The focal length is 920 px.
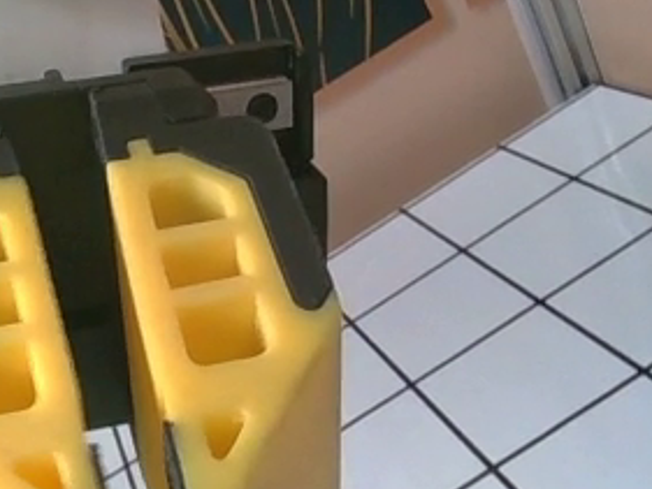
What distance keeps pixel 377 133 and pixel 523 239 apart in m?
0.201

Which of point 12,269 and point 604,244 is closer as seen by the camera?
point 12,269

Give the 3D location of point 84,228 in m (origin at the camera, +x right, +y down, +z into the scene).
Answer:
(-0.042, -0.003, 0.156)

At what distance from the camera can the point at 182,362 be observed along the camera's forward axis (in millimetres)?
108

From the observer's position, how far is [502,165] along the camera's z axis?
0.796m

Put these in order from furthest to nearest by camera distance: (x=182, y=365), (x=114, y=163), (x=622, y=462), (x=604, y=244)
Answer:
(x=604, y=244), (x=622, y=462), (x=114, y=163), (x=182, y=365)

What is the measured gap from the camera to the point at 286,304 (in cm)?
11.7

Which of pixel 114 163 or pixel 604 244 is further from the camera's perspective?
pixel 604 244

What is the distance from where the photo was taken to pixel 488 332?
0.627 metres

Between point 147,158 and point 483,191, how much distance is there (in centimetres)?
65.9

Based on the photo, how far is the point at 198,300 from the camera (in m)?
0.115

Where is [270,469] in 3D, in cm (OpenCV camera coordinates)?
(-0.6, 2.6, 10.5)

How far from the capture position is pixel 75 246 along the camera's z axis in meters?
0.158

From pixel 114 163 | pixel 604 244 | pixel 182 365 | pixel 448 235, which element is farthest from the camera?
pixel 448 235

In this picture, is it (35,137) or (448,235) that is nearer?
(35,137)

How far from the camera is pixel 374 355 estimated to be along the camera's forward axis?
2.160 feet

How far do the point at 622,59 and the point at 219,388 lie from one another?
786 mm

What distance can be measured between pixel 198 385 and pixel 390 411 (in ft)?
1.670

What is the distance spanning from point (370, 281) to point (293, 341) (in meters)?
0.625

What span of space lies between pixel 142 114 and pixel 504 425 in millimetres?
450

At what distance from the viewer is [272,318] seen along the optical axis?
0.115 meters

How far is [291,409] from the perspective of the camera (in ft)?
0.354

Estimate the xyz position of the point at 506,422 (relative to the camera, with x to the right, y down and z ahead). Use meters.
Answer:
(0.103, 0.104, 0.553)
